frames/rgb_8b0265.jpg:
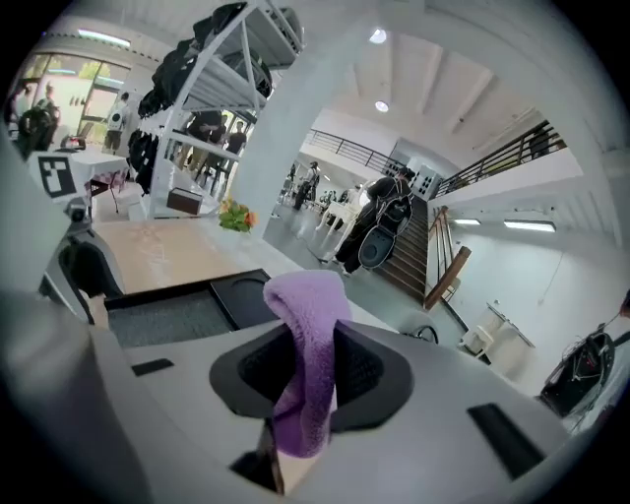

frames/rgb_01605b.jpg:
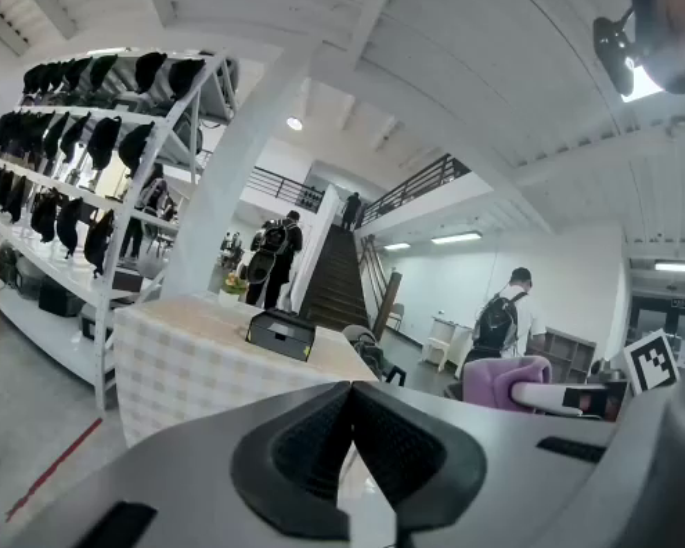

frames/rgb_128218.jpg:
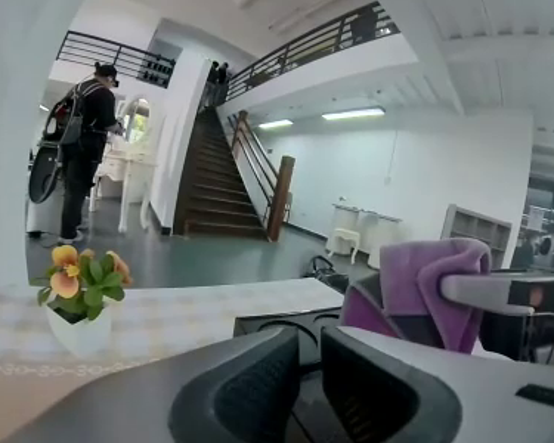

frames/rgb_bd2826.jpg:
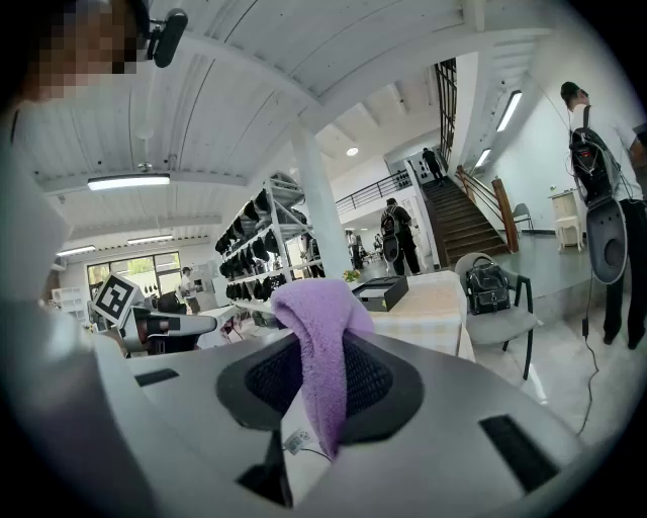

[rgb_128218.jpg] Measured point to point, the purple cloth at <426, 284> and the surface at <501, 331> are 92 mm apart.
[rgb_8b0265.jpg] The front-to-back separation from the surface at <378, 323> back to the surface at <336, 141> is 4541 mm.
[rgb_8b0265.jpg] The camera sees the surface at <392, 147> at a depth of 4498 mm.
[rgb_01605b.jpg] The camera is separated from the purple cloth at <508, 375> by 188 mm.
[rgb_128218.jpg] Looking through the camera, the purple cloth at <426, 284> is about 165 mm away.
